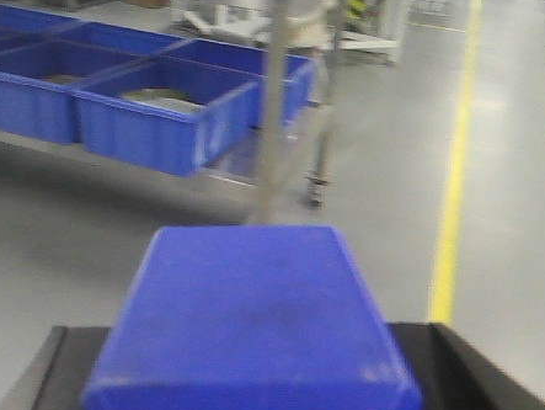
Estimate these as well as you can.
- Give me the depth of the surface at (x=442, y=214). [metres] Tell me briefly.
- I'd estimate 2.39 meters.
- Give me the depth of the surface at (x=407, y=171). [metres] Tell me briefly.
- I'd estimate 2.72 meters.
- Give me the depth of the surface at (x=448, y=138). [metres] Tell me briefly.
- I'd estimate 3.12 meters.
